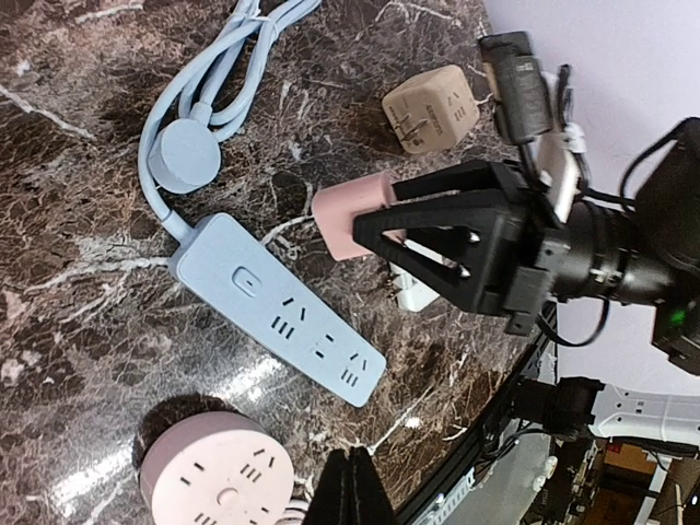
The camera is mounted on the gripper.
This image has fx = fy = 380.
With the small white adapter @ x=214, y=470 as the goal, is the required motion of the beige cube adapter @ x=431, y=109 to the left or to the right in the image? Left.
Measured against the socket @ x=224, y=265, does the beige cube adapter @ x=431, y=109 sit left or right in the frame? Right.
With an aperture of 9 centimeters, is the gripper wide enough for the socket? Yep.
